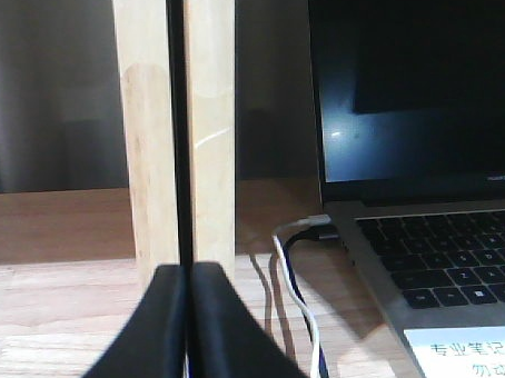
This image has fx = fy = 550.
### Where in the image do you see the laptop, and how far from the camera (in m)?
(434, 143), 0.465m

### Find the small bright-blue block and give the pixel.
I can't find the small bright-blue block in this picture.

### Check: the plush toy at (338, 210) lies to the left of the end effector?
I can't tell, because I don't see any plush toy.

